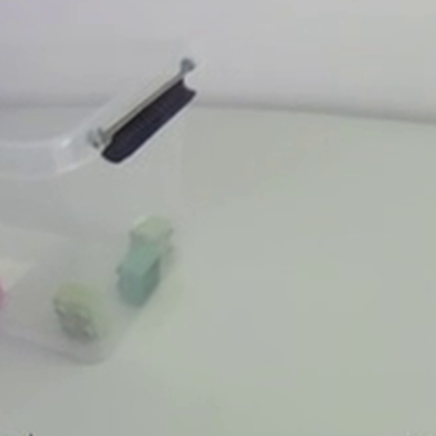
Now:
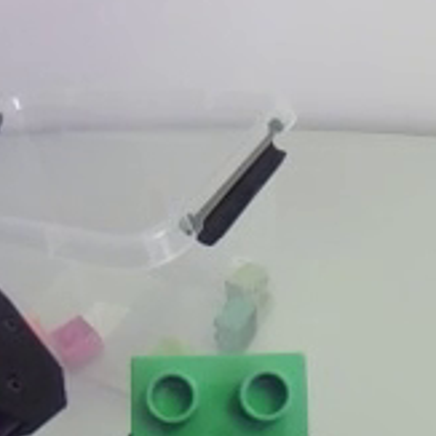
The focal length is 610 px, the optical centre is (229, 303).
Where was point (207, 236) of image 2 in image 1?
[113, 153]
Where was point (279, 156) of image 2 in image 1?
[188, 95]
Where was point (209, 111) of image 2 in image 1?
[122, 58]
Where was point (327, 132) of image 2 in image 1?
[237, 109]
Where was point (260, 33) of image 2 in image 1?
[177, 10]
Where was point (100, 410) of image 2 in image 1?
out of view
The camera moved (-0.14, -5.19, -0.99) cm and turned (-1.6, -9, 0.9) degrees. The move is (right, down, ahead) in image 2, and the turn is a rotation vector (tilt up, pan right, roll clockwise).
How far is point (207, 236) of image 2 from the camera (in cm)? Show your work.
Same point in image 1: (113, 153)
Lens distortion: too large to triangulate
Estimated depth ≈ 32.5 cm
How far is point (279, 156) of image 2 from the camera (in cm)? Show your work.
Same point in image 1: (188, 95)
Lens distortion: too large to triangulate
Estimated depth ≈ 38.9 cm
